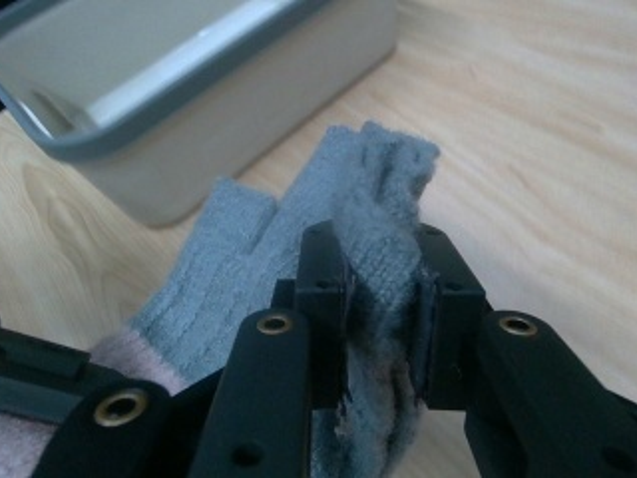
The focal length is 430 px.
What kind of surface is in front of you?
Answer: It is a light surface with a wood-grain pattern.
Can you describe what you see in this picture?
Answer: Black gripper jaws are pinching a blue-grey knitted item with a pinkish section, next to a pale container with a grey-blue rim.
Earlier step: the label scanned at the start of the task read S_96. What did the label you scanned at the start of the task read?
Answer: S_96
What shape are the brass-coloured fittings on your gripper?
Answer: Round, like small rings
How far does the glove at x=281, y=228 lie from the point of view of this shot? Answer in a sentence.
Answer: In camera coordinates, the glove at x=281, y=228 has a depth of 14.0 cm.
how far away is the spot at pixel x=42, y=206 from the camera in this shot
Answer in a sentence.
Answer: The spot at pixel x=42, y=206 sits 32.5 cm from the camera.
